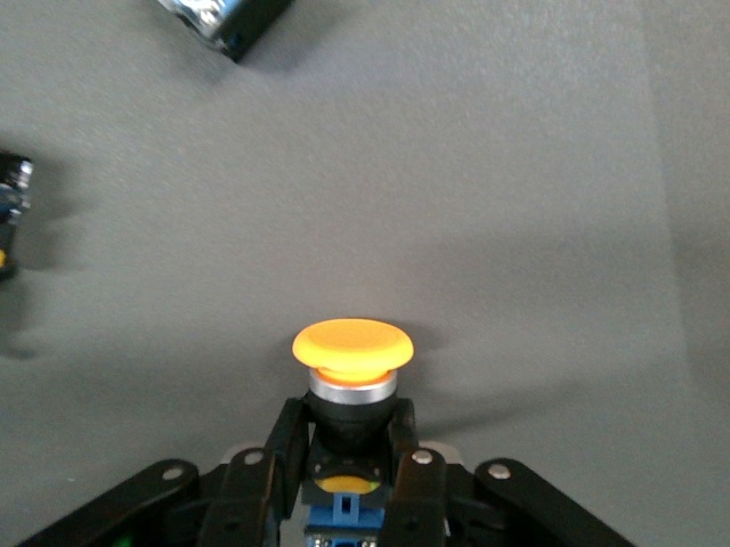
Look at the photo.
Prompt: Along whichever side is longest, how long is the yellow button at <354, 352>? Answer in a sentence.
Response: Measured end to end, the yellow button at <354, 352> is approximately 3.8 cm.

